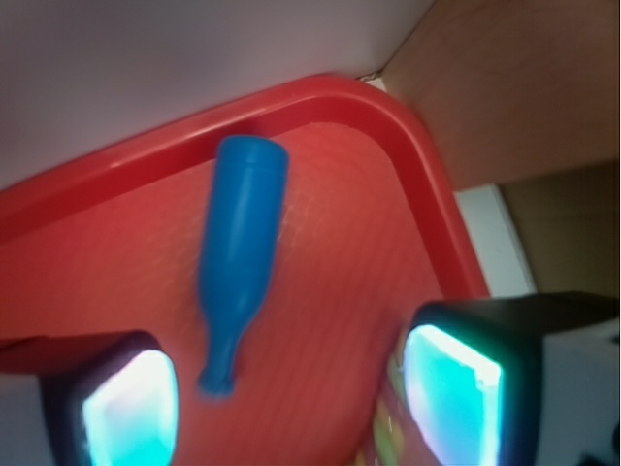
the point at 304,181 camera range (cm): 16
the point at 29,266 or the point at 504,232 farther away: point at 504,232
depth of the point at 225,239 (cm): 14
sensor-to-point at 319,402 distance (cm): 16
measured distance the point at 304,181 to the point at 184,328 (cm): 9
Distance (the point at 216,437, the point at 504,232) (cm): 19
